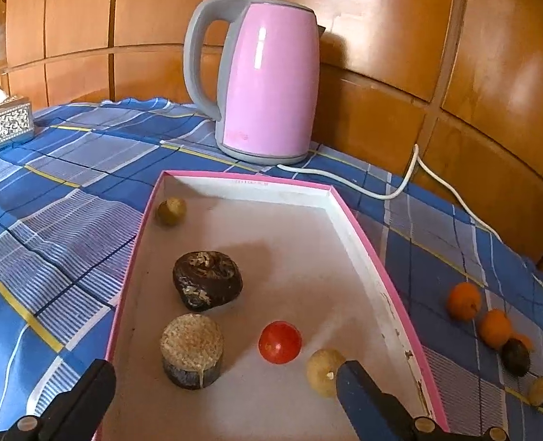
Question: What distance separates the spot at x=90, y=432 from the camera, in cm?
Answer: 6.0 cm

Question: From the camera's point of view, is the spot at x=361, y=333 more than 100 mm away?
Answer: Yes

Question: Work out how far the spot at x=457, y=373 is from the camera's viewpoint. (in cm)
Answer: 19.2 cm

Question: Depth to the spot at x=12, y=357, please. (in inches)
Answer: 4.9 in

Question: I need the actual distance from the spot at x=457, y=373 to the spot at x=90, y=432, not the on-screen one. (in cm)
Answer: 26.6 cm

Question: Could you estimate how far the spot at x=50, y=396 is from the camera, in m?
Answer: 0.114 m

